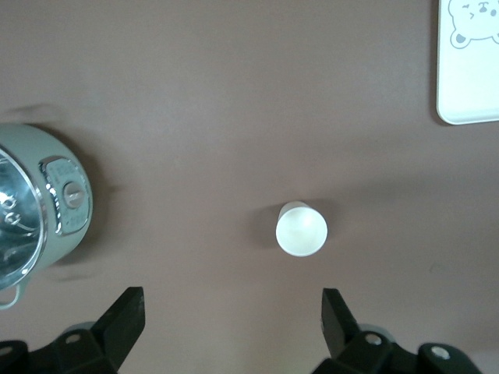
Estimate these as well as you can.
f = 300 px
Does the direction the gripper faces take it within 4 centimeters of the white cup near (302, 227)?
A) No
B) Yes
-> A
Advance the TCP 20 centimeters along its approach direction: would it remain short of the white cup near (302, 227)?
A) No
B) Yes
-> B
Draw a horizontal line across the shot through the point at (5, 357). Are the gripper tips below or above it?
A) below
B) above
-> B
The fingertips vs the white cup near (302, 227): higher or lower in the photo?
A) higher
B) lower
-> B
